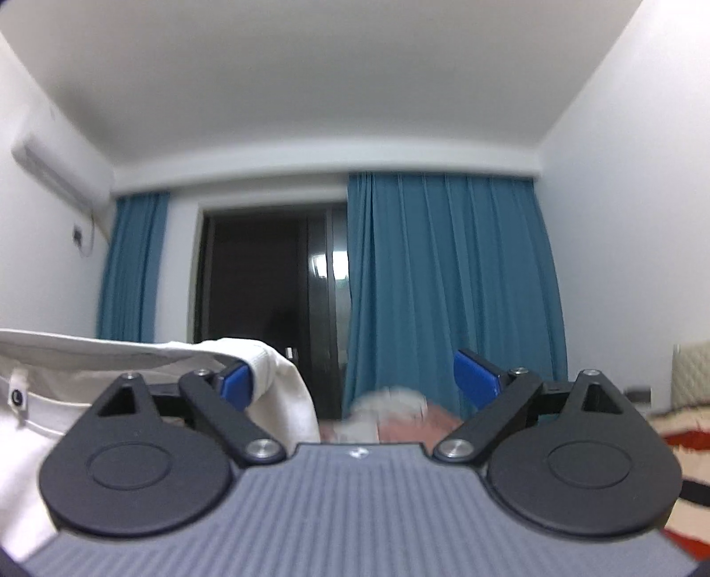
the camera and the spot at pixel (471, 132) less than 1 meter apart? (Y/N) N
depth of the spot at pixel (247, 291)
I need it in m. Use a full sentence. The spot at pixel (247, 291) is at a depth of 2.13 meters.
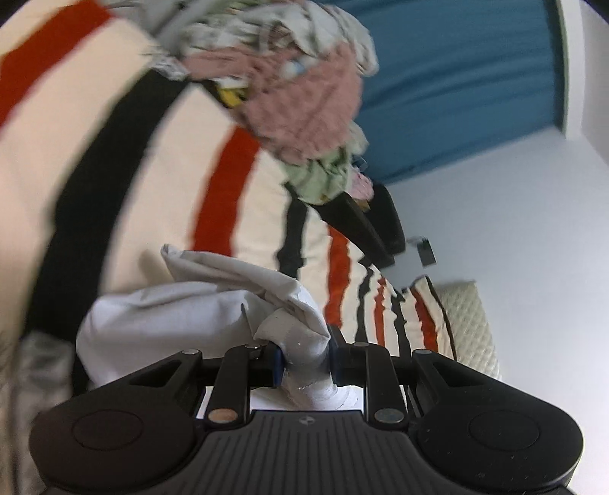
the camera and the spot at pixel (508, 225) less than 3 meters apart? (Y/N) Y
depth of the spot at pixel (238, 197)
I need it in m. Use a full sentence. The spot at pixel (238, 197) is at a depth of 0.49 meters.
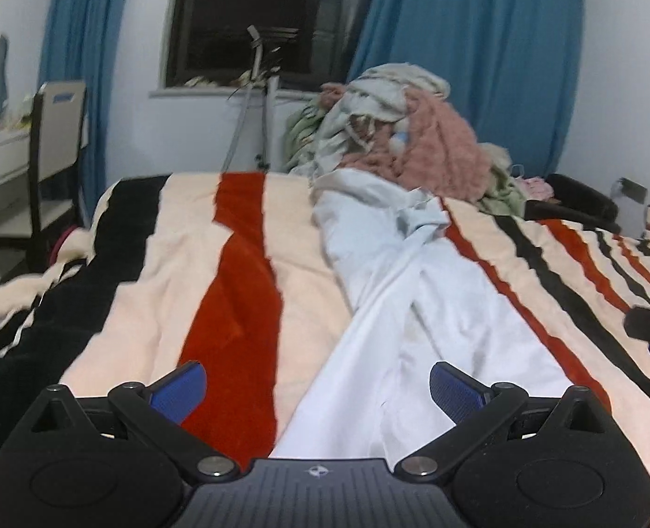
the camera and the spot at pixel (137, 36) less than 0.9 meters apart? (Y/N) N
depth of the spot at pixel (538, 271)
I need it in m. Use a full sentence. The spot at pixel (538, 271) is at a depth of 0.61 meters.
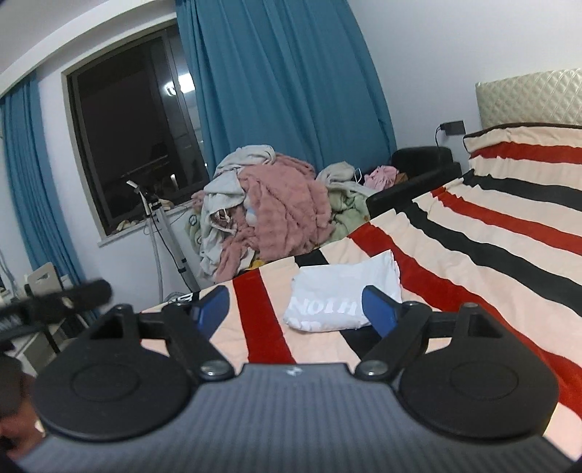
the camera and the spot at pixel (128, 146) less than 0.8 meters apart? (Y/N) N
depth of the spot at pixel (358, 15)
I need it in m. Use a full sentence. The spot at pixel (358, 15) is at a depth of 1.69 meters.
